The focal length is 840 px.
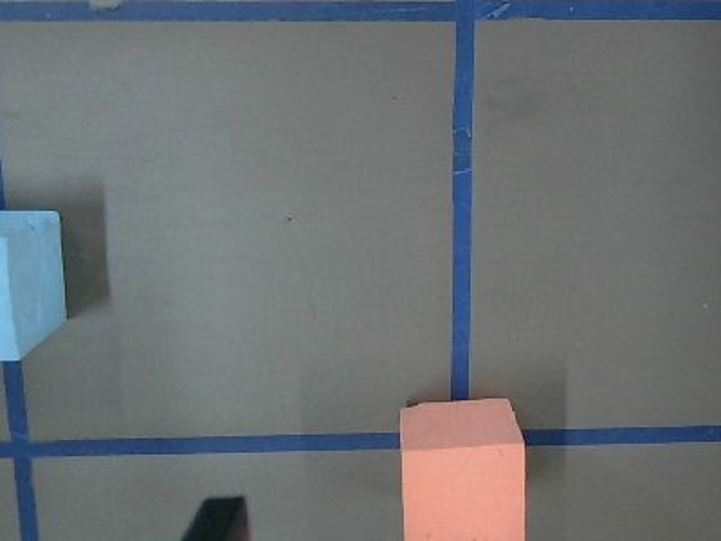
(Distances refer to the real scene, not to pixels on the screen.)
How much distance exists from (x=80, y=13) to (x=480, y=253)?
0.241 m

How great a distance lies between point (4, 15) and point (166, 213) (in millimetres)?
127

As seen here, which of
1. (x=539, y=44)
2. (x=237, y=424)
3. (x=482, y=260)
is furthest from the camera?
(x=237, y=424)

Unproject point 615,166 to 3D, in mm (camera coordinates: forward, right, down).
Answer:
(440, 137, -56)

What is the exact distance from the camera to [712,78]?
0.425 m

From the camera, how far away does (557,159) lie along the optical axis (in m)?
0.440

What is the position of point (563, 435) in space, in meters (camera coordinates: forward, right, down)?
(0.482, 0.117, 0.095)

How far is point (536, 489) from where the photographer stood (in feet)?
1.612

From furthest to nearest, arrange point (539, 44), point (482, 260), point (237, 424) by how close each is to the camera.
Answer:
point (237, 424), point (482, 260), point (539, 44)

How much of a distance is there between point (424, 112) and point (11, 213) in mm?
219

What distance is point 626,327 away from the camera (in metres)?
0.464

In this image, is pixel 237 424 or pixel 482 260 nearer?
pixel 482 260

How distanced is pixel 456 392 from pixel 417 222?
0.101 meters

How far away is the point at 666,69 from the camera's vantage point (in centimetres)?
42.5

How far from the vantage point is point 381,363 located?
0.475 metres

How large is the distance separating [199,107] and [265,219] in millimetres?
68

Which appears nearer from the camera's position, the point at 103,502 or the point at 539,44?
the point at 539,44

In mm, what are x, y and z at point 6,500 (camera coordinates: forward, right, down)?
(505, -200, 129)

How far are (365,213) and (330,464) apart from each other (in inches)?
5.80

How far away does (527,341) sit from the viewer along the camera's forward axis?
468mm

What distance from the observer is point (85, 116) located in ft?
1.461

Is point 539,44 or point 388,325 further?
point 388,325

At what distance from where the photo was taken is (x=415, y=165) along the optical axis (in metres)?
0.444
